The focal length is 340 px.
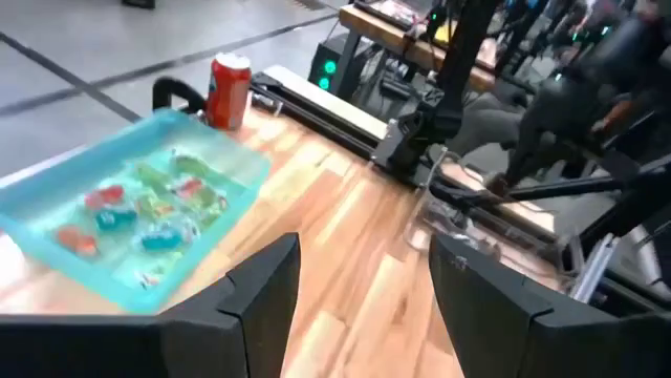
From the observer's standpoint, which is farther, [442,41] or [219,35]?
[219,35]

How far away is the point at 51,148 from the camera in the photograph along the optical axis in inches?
59.65

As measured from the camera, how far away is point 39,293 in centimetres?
33.5

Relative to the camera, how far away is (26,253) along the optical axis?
1.175 ft

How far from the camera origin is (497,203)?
25.91 inches

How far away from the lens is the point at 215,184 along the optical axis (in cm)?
51.1

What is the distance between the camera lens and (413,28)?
1.588m

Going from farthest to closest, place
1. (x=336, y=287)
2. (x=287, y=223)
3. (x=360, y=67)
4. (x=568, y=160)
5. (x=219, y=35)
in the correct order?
1. (x=219, y=35)
2. (x=360, y=67)
3. (x=287, y=223)
4. (x=336, y=287)
5. (x=568, y=160)

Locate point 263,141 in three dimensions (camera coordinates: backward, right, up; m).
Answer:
(-0.634, -0.138, 0.094)

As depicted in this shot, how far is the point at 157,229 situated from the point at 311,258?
201 mm

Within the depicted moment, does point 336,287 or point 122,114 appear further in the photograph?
point 122,114

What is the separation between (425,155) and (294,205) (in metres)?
0.309

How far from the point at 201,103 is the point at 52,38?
91.10 inches

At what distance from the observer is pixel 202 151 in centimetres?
53.1

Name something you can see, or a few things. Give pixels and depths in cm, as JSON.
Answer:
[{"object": "red soda can", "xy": [228, 89], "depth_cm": 56.1}]

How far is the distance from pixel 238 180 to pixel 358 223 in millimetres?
203

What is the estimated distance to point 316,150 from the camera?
0.666m

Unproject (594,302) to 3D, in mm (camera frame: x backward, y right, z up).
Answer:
(-651, 499, -215)
